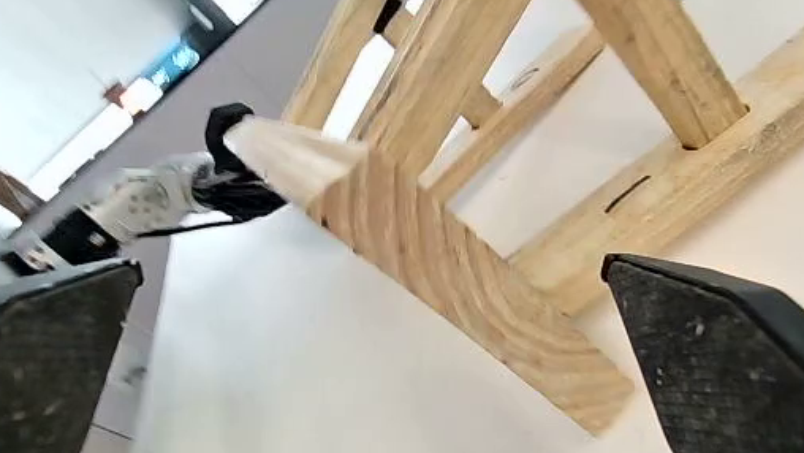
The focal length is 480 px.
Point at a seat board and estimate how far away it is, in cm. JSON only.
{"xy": [483, 289], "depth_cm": 15.0}
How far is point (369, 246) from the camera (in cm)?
12.9
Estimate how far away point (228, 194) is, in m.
0.45
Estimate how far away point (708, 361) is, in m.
0.07
